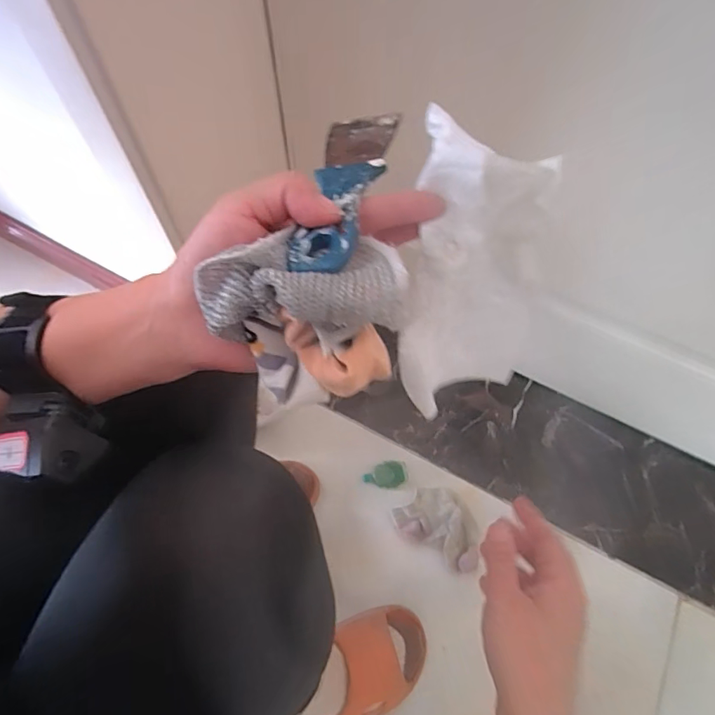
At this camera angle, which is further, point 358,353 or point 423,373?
point 423,373

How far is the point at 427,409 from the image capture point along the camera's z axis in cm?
30.6

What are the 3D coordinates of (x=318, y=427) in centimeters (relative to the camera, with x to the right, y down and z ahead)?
(-6.0, 10.7, 73.0)

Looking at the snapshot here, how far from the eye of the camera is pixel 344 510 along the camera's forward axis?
2.188ft

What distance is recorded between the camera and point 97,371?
0.238 metres

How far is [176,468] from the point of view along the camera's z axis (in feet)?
0.860

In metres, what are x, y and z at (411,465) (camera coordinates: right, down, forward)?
(0.080, 0.159, 0.697)

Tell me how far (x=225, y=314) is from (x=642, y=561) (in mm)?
696

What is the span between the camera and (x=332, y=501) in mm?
673

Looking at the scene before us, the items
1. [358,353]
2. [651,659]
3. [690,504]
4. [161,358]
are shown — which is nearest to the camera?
[358,353]

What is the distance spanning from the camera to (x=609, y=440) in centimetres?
72.7

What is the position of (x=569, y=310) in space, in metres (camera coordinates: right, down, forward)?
(0.258, -0.057, 0.577)

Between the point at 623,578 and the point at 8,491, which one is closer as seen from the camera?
the point at 8,491

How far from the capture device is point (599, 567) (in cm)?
64.3

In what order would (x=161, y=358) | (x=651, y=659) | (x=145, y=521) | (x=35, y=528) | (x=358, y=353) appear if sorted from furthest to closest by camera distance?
(x=651, y=659)
(x=35, y=528)
(x=145, y=521)
(x=161, y=358)
(x=358, y=353)

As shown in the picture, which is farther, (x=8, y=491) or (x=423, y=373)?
(x=8, y=491)

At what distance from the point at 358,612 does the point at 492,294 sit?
1.671 ft

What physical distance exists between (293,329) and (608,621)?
656mm

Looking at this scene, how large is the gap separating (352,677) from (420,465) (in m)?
0.277

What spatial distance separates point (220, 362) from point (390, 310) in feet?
0.317

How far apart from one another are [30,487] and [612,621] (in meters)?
0.687

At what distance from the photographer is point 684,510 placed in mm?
676

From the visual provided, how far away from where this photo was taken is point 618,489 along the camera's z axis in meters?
0.693
